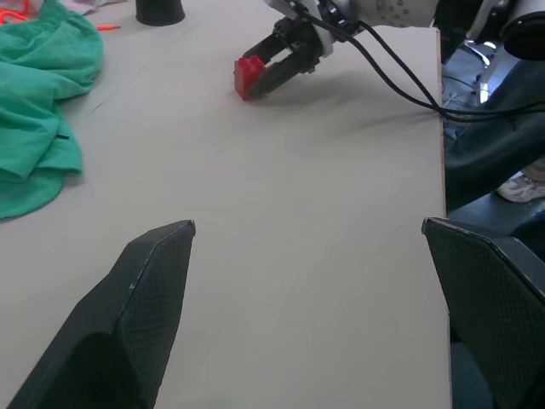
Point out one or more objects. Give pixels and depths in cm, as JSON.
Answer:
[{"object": "red cube", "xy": [249, 75], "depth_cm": 38.2}]

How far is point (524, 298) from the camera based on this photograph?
63 mm

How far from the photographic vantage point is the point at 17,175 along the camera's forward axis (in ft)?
0.988

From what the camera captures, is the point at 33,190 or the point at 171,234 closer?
the point at 171,234

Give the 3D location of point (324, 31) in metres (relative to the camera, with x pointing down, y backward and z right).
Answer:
(-0.182, -0.348, 0.054)

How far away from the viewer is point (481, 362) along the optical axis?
0.073 meters

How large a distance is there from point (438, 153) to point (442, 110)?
71 millimetres

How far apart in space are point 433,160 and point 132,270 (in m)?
0.360

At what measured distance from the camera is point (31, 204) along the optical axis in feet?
0.967

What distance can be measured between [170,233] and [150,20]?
0.582 meters

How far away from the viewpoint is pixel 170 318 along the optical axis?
0.260ft

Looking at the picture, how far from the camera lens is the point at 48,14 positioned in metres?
0.421

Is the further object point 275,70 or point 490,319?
point 275,70

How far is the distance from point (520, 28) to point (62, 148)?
1.518 ft

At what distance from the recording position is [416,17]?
346mm

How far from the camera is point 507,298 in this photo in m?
0.066

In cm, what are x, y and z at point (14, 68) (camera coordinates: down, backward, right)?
(-14.3, -34.4, -26.9)
